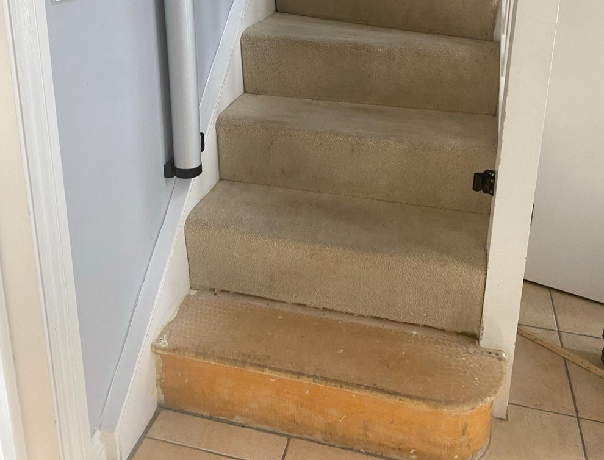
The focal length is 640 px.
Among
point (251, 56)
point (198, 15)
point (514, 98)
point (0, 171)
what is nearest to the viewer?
point (0, 171)

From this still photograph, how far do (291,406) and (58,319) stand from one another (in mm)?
573

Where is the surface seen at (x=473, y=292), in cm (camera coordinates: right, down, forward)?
(39, 14, 147)

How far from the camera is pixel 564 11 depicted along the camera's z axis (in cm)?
189

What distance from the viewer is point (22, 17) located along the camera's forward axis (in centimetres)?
93

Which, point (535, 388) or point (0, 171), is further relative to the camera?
point (535, 388)

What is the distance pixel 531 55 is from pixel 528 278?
3.77 feet

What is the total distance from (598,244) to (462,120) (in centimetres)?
70

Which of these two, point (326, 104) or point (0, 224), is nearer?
point (0, 224)

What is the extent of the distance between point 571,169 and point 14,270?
1.67m

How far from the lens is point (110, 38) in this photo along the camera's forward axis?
1171 millimetres

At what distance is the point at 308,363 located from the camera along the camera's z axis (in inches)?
55.6

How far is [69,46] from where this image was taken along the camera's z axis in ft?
3.47

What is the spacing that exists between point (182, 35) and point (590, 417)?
1.31 metres

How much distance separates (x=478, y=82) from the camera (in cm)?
180

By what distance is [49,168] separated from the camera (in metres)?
1.03

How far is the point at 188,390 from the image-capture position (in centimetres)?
151

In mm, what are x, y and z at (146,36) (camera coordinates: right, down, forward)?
(-319, -398, 1312)

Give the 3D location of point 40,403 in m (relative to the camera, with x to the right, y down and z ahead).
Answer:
(-0.48, 0.32, 1.18)

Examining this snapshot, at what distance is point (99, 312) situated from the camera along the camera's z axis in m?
1.26

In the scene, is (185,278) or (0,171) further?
(185,278)

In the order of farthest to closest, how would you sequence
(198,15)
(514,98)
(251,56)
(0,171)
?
(251,56)
(198,15)
(514,98)
(0,171)

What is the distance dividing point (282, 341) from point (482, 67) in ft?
3.12
